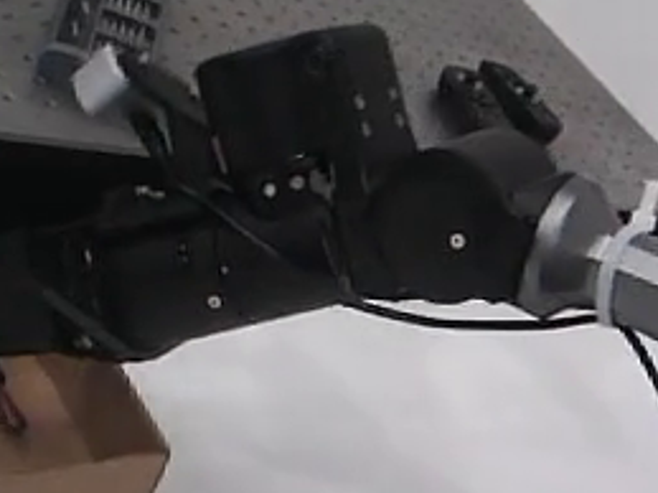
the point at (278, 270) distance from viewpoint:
0.518 metres.
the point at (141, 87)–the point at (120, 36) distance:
0.327 metres.
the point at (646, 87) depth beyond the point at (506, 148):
0.668 metres.
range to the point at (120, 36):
0.827 metres.
